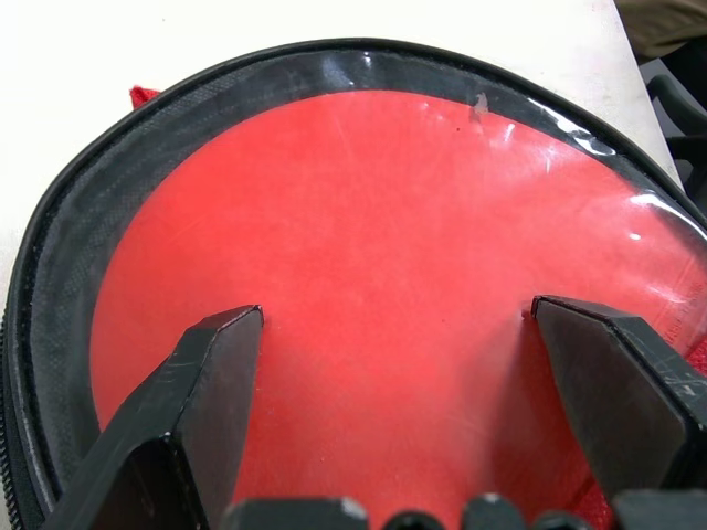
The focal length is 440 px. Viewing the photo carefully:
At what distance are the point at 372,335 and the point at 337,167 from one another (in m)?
0.052

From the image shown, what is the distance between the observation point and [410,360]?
0.105 meters

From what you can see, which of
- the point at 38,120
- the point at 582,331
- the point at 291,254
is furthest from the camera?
the point at 38,120

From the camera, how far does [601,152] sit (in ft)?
0.438

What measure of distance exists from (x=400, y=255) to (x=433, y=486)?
5.6cm

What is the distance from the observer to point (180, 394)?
0.064 meters

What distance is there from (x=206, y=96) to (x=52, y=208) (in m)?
0.055

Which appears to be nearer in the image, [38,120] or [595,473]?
[595,473]

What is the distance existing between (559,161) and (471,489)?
96mm

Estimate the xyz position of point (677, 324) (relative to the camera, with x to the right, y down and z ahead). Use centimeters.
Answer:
(8.3, 1.4, 11.2)

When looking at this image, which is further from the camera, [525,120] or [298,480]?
[525,120]

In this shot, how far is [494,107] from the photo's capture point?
0.140 m

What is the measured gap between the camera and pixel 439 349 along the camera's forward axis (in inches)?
4.18

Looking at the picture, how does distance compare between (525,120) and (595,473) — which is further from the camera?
(525,120)

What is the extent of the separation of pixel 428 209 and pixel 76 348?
9.5 cm

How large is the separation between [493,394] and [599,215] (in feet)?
0.203

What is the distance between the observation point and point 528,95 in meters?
0.142

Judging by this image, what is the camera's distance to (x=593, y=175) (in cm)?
13.0

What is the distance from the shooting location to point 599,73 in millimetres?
176

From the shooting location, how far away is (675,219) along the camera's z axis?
4.81 inches

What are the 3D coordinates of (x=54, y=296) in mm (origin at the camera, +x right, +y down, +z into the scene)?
(-71, 7, 103)

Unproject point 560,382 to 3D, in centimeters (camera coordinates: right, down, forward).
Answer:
(4.4, 2.5, 9.3)

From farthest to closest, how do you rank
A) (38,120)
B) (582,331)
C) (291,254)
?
1. (38,120)
2. (291,254)
3. (582,331)
